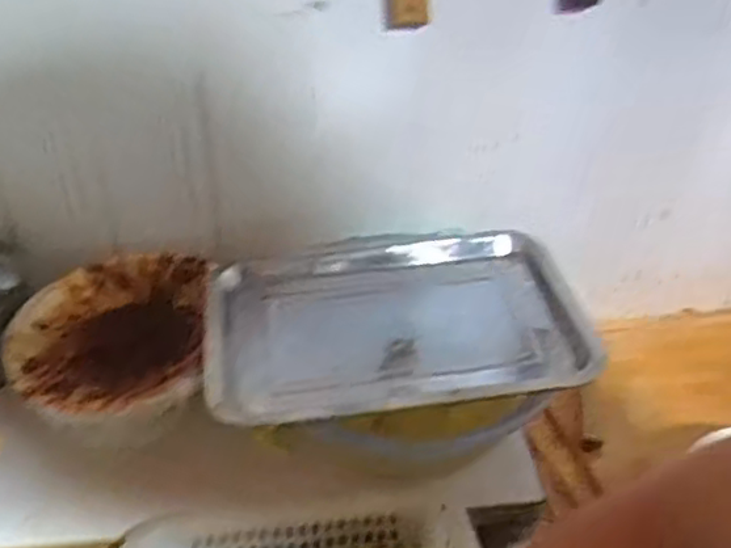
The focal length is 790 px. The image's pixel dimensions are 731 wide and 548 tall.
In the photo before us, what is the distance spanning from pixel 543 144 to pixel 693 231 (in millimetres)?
203

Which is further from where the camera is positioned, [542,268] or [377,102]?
[377,102]

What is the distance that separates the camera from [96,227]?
32.23 inches

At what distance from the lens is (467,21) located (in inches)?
25.81

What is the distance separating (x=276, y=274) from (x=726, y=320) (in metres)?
0.549

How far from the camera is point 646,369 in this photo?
85.6 centimetres

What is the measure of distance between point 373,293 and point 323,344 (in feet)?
0.239

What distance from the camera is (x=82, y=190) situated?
0.798 m

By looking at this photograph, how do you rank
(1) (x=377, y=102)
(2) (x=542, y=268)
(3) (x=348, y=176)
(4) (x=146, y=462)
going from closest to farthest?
1. (4) (x=146, y=462)
2. (2) (x=542, y=268)
3. (1) (x=377, y=102)
4. (3) (x=348, y=176)

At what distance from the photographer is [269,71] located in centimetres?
74.2

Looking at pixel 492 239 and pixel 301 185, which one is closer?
pixel 492 239

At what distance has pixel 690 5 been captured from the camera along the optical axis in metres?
0.741

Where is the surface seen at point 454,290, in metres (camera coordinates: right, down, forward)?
(0.080, 0.015, 0.698)

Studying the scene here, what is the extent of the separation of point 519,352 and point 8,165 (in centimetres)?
53.1

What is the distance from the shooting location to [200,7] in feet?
2.270

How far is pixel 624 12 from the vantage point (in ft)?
2.331

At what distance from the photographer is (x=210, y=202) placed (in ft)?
2.665

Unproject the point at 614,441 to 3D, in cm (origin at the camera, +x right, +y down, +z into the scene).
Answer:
(24.1, 16.2, 75.5)

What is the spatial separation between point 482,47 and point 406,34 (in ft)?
0.224

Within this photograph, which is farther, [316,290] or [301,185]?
[301,185]

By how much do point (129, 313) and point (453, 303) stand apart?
317mm

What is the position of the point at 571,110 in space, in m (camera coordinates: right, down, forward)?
(0.206, -0.163, 0.780)

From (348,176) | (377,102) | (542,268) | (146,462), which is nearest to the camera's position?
(146,462)
